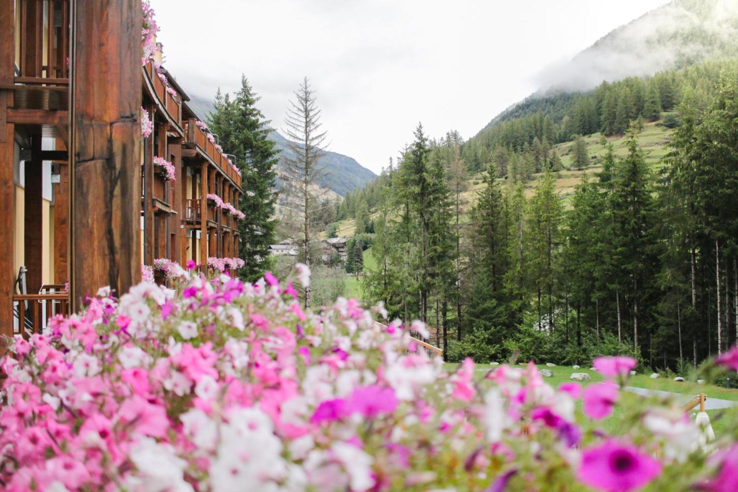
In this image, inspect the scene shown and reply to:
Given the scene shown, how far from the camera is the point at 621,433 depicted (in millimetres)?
885

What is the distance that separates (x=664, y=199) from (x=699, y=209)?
2.07 m

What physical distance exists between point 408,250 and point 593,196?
10766mm

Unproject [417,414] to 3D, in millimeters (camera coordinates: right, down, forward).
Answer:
(90, 312, 1005)

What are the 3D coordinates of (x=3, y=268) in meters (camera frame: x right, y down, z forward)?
(-3.60, 0.22, 5.36)

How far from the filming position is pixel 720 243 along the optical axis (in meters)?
24.0

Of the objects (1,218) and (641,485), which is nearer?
(641,485)

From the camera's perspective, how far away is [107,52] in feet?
9.66

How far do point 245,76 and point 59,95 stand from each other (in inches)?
1177

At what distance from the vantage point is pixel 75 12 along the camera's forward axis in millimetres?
2924

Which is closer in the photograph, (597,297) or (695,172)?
(695,172)

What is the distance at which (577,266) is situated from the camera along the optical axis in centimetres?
3138

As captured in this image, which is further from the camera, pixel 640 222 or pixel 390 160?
pixel 390 160

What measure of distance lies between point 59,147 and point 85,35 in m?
7.17

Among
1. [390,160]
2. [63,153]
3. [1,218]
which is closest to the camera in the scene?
[1,218]

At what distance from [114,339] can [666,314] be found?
29.0m

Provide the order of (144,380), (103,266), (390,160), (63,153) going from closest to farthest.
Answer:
1. (144,380)
2. (103,266)
3. (63,153)
4. (390,160)

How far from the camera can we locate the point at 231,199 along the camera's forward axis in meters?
27.0

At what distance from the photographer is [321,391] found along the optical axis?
3.28ft

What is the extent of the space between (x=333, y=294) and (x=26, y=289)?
29040 millimetres

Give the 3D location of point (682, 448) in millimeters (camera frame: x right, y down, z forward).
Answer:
(458, 295, 794)

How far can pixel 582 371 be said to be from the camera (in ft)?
77.8

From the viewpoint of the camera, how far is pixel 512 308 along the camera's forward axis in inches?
1276
